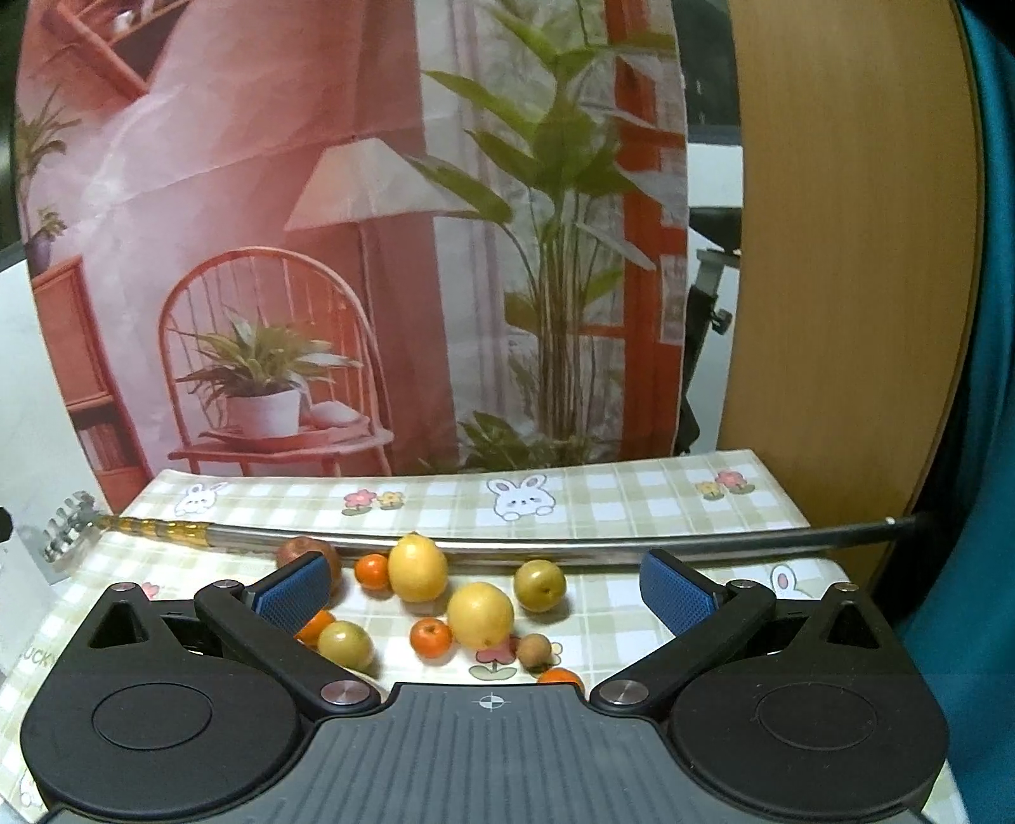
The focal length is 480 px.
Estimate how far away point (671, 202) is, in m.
0.635
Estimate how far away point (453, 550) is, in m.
0.463
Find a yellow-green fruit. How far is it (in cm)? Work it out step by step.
Pixel: (417, 568)
Edge pixels: (415, 533), (419, 602)
Size in pixels = √((419 - 415)² + (602 - 533)²) = 69 px
Actual size ≈ 6.5 cm
Distance = focal length × actual size / size in pixels = 480 × 6.5 / 69 = 45.2 cm
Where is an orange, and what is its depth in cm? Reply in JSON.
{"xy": [372, 568], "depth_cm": 44.3}
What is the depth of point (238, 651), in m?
0.067
